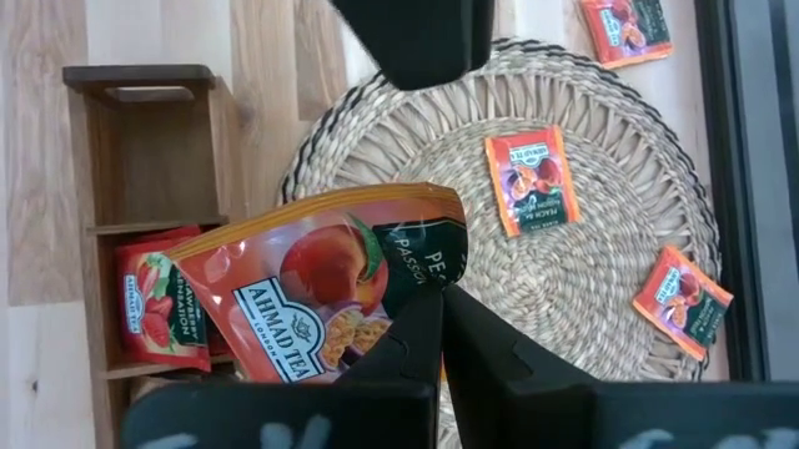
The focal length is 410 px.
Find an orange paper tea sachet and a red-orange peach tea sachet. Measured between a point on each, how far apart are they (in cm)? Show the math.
Orange paper tea sachet: at (681, 301), depth ~ 33.4 cm
Red-orange peach tea sachet: at (303, 275), depth ~ 10.5 cm
Offset in the image plane ~ 26.3 cm
Depth offset = 33.4 - 10.5 = 22.9 cm
Distance = sqrt(offset in the image plane**2 + depth offset**2) = sqrt(26.3**2 + 22.9**2) = 34.9 cm
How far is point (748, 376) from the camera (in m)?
0.35
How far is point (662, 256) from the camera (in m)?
0.34
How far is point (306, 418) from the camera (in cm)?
3.7
